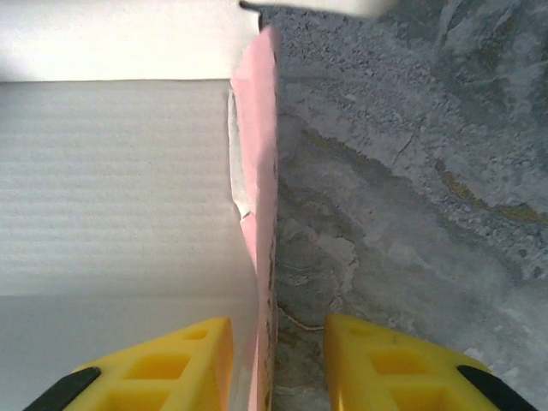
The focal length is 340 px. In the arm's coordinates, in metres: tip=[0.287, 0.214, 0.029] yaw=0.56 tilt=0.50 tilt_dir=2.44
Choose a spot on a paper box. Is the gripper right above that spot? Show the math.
Paper box: at (138, 173)
Spot straight below the gripper: (285, 317)
Gap right in the image ≈ -0.049 m
Gap up in the image ≈ 0.048 m
Image right, in the arm's axes = (cos(yaw), sin(yaw)) = (cos(0.56), sin(0.56)) = (0.847, 0.531)
Image up, in the arm's axes = (-sin(yaw), cos(yaw)) = (-0.531, 0.847)
Move = gap right × image right + gap up × image up = -0.049 × (0.847, 0.531) + 0.048 × (-0.531, 0.847) = (-0.067, 0.015) m
Goal = tip + move = (0.287, 0.214) + (-0.067, 0.015) = (0.220, 0.229) m
Length of the move = √((-0.067)² + 0.015²) = 0.069 m
Lined up (within 0.02 m)? 0.069 ≥ 0.02, so no
